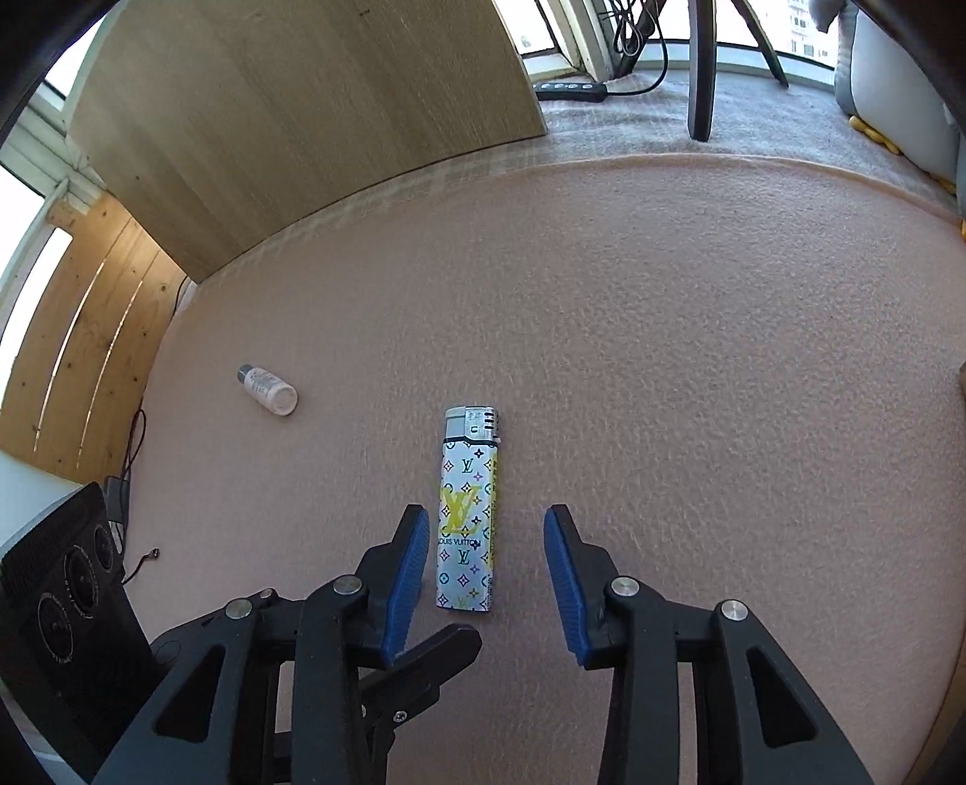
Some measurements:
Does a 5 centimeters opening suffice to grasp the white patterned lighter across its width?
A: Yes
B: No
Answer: A
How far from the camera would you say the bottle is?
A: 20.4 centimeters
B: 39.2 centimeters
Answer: A
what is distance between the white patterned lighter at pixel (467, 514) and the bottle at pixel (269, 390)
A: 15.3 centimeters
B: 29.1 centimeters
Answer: A
